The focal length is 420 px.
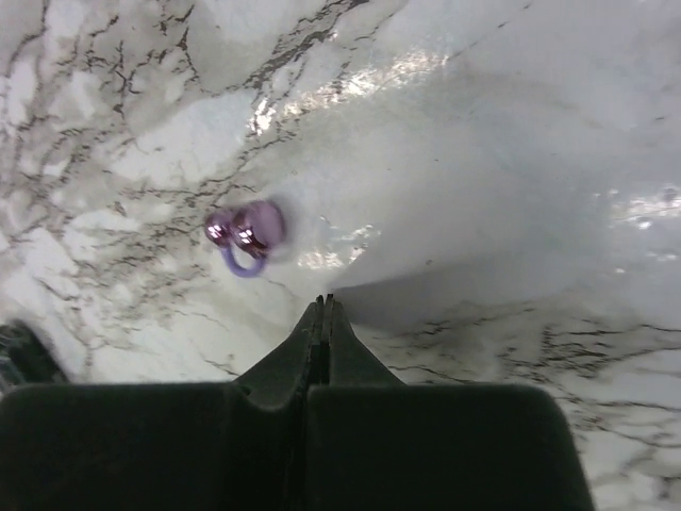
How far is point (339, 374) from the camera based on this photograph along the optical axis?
84mm

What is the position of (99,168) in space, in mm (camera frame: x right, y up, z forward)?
(-102, 37, 174)

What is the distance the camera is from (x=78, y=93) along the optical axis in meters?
0.161

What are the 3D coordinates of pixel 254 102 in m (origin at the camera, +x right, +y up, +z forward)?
(-0.028, 0.049, 0.132)

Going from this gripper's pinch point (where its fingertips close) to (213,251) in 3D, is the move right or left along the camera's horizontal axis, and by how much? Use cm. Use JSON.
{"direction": "left", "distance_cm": 4.6}

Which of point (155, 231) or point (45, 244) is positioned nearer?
point (155, 231)

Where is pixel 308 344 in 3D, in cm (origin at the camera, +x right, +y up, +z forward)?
(-0.9, -2.1, 10.3)

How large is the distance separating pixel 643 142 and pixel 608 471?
4.13 inches

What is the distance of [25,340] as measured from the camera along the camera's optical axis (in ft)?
0.817

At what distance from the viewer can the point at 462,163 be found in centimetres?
11.4

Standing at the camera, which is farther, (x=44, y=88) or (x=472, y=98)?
(x=44, y=88)

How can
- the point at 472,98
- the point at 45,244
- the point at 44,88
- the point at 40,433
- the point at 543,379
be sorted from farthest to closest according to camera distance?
the point at 45,244 > the point at 44,88 > the point at 543,379 > the point at 472,98 > the point at 40,433

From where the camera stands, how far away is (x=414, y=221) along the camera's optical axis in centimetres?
12.7

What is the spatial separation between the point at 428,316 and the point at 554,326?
3.8 centimetres

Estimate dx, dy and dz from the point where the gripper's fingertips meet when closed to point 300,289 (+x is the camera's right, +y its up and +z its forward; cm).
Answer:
(-1.0, 0.8, 0.7)

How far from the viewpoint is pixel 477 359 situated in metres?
0.137

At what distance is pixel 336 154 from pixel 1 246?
0.709ft

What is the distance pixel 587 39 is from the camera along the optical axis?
0.304ft

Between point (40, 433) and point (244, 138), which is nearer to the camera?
point (40, 433)

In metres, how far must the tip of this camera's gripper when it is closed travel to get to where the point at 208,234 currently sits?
0.055

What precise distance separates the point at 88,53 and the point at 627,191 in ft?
0.591

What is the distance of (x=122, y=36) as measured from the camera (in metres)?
0.142

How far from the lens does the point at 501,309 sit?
12.7 centimetres

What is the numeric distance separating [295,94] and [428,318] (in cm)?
8.3

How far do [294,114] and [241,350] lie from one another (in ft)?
0.347

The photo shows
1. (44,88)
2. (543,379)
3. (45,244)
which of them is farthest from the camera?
(45,244)

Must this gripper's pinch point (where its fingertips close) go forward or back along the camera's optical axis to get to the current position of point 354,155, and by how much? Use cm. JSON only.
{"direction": "back", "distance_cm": 2.3}
